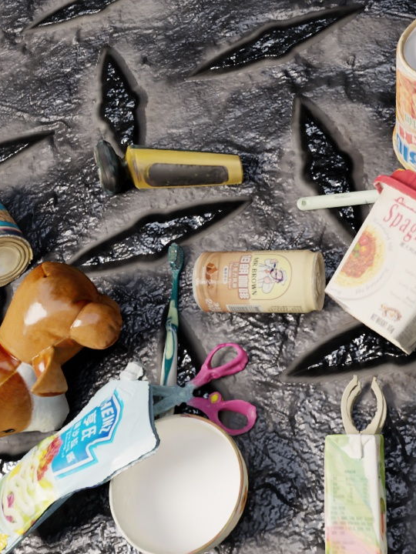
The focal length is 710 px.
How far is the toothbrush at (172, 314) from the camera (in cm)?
68.4
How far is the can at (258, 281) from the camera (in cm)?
66.0
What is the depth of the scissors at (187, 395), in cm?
64.5
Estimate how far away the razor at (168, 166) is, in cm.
75.4
